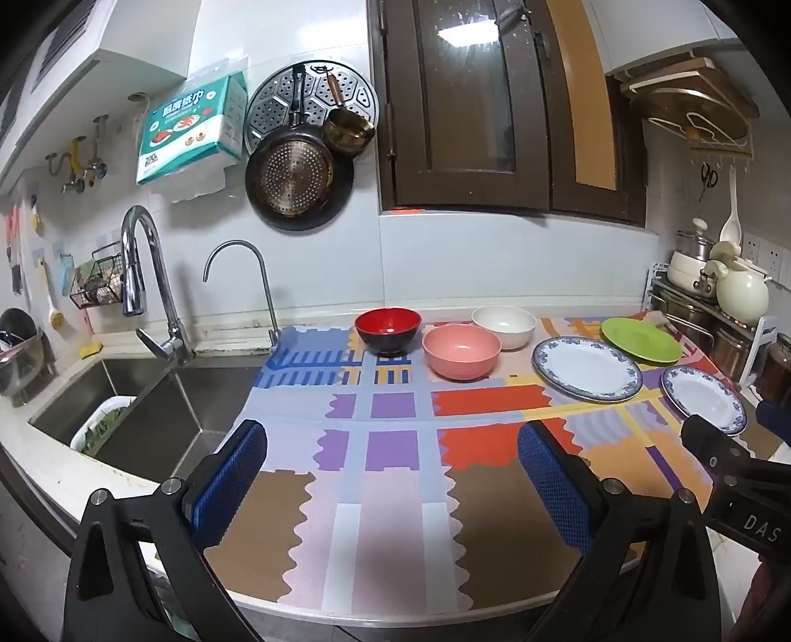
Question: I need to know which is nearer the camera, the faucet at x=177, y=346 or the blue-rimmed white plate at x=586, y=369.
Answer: blue-rimmed white plate

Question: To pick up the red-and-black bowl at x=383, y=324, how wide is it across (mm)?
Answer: 97

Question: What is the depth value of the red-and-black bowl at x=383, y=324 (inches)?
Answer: 22.5

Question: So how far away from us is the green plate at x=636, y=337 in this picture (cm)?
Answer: 52.5

